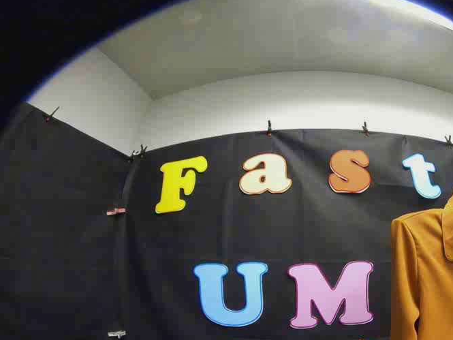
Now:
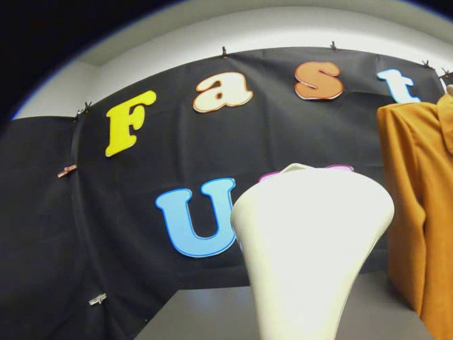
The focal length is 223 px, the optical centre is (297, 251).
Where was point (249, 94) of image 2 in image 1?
[289, 182]
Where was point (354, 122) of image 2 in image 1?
[377, 216]
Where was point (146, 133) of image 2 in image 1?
[195, 201]
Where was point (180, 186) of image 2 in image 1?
[218, 261]
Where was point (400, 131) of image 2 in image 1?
[407, 242]
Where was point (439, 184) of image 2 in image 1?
[433, 288]
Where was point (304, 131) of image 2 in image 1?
[334, 224]
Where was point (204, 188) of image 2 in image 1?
[240, 268]
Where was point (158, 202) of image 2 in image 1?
[196, 270]
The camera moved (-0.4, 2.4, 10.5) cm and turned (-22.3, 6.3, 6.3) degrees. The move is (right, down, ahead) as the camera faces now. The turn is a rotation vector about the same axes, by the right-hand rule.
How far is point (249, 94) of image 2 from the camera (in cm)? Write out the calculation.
Same point in image 1: (289, 182)
Lens distortion: too large to triangulate
Estimated depth ~ 63.8 cm
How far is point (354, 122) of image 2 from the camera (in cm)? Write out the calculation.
Same point in image 1: (377, 216)
Lens distortion: too large to triangulate
Estimated depth ~ 72.9 cm
